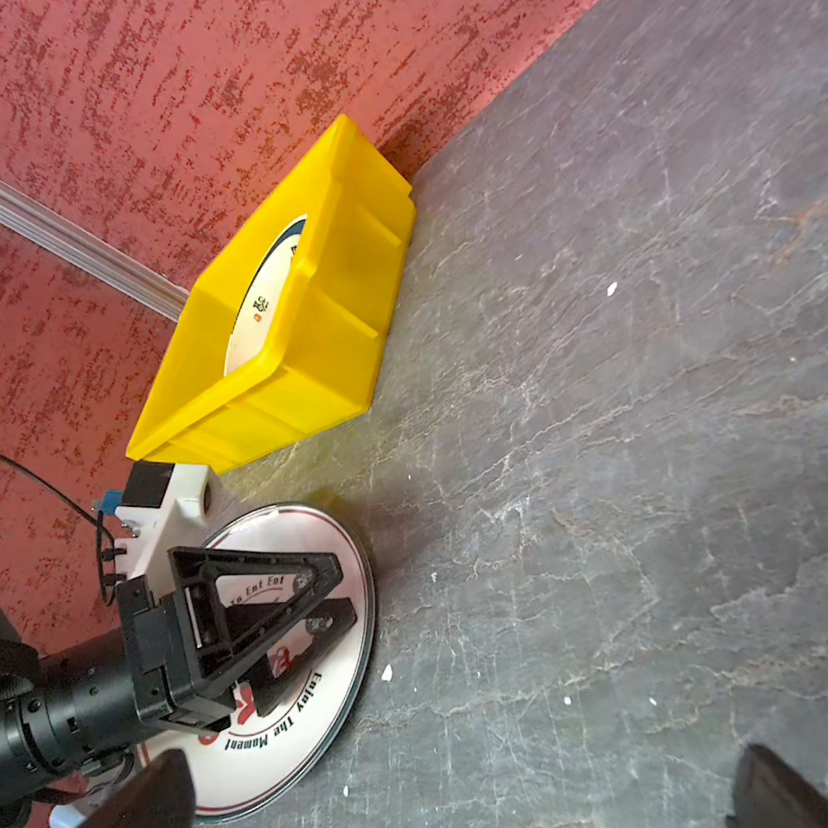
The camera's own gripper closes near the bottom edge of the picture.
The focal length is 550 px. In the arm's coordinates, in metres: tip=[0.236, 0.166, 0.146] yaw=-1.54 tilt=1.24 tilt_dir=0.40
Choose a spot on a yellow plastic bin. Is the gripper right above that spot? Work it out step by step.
Yellow plastic bin: pixel (269, 371)
Going straight down, the gripper lands at: (761, 827)
Error right in the picture ≈ -0.222 m
Error up in the picture ≈ 0.270 m
Picture right, in the arm's axes = (cos(yaw), sin(yaw)) = (cos(-1.54), sin(-1.54)) = (0.031, -1.000)
Picture up, in the arm's axes = (-sin(yaw), cos(yaw)) = (1.000, 0.031)
Move = error right × picture right + error up × picture up = -0.222 × (0.031, -1.000) + 0.270 × (1.000, 0.031) = (0.263, 0.230) m
Goal = tip + move = (0.236, 0.166) + (0.263, 0.230) = (0.499, 0.396) m
Distance to move = √(0.263² + 0.230²) = 0.349 m
Lined up (within 0.02 m)? 0.349 ≥ 0.02, so no
